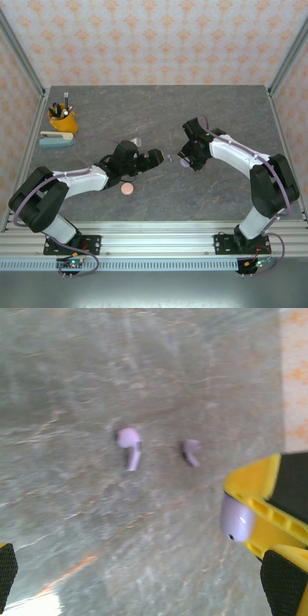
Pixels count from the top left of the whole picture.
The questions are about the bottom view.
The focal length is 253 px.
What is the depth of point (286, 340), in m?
0.624
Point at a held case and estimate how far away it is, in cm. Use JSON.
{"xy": [234, 516], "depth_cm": 17.3}
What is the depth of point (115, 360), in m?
0.193
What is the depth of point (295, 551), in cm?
8.2
